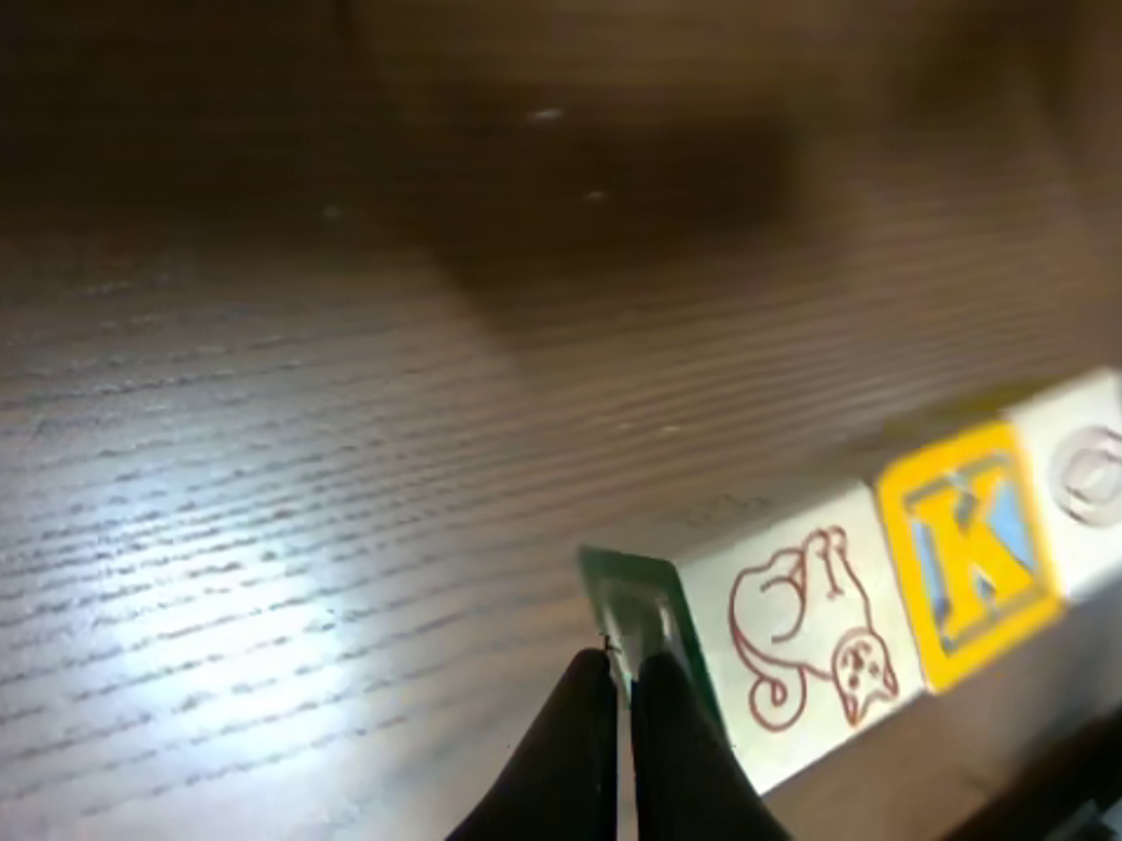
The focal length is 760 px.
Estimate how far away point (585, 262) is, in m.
0.153
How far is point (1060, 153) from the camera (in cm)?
23.0
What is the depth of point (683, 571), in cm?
8.1
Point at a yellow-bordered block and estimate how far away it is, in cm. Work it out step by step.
Pixel: (966, 540)
Edge pixels: (942, 442), (996, 655)
Apparent size = sqrt((996 - 942)**2 + (655 - 442)**2) = 220 px
Real size ~ 3.0 cm
Depth = focal length * real size / apparent size = 760 * 3.0 / 220 = 10.4 cm
